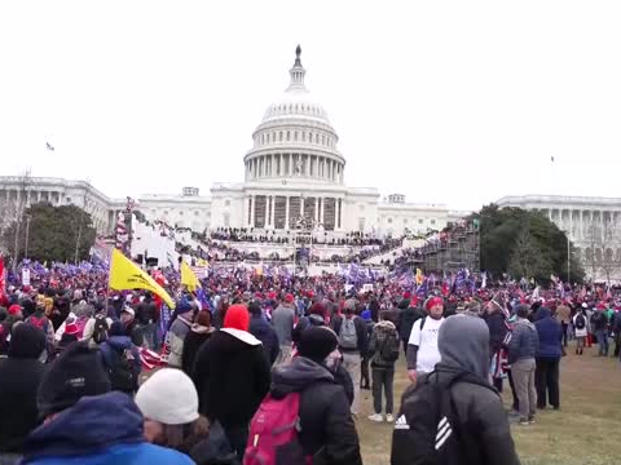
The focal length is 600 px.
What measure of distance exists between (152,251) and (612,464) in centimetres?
3678

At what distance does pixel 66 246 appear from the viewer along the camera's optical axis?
59.0 metres

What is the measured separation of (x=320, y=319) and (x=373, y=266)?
5220 cm

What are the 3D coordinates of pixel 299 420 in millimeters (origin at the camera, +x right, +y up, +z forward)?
(-75, -1273, 4046)

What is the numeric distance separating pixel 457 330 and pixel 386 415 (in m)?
7.47

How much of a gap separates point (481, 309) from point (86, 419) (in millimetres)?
13843

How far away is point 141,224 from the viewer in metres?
44.0

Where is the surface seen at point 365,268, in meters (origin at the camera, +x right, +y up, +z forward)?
(4.98, -3.24, 54.61)

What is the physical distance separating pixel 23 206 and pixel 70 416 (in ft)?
212

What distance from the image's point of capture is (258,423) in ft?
13.4

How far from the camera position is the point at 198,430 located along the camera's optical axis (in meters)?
3.22

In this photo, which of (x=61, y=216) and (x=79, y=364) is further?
(x=61, y=216)

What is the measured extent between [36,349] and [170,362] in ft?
8.05

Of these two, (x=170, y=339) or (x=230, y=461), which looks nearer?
(x=230, y=461)

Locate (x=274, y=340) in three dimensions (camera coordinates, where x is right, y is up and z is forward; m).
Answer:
(-0.56, -1.69, 9.36)

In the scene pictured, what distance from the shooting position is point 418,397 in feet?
11.2

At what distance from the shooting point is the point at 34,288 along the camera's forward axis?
803 inches

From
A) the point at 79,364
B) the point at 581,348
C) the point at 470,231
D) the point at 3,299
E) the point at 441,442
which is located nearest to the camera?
the point at 441,442

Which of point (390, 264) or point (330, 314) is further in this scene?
point (390, 264)

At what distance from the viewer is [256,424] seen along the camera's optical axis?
13.5ft

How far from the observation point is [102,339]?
7439 mm

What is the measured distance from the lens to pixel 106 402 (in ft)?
7.57

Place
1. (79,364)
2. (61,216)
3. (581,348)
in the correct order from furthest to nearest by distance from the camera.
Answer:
(61,216) > (581,348) > (79,364)
